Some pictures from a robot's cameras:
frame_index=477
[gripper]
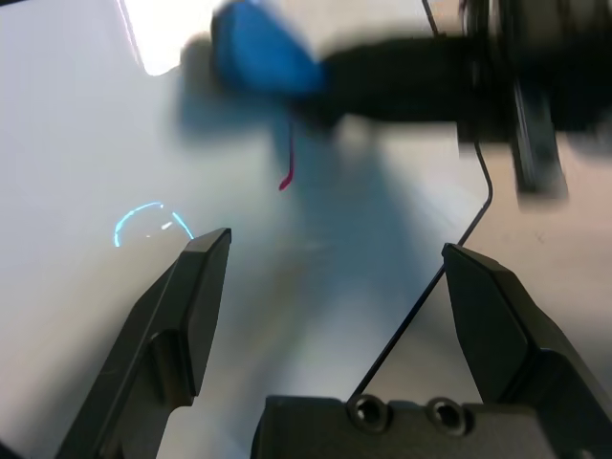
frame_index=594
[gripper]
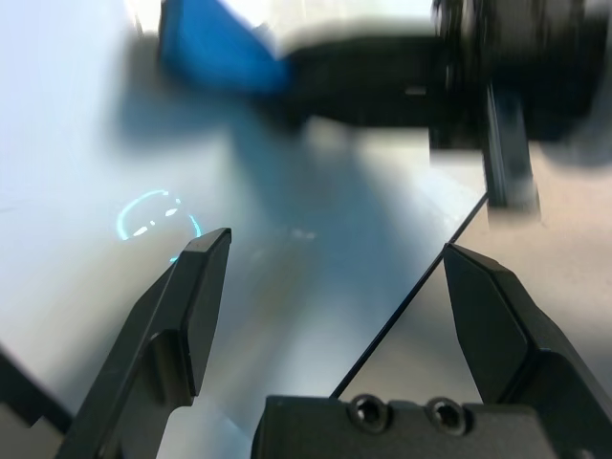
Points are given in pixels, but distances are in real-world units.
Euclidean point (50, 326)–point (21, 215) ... 1.6 inches
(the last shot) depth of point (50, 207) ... 5.3 inches
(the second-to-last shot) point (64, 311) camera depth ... 5.3 inches
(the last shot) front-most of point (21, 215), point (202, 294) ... point (202, 294)
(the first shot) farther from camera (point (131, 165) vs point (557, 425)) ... point (131, 165)
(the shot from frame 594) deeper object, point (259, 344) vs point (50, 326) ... point (259, 344)
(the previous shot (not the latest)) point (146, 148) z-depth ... 6.3 inches
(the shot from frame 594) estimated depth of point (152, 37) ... 6.6 inches
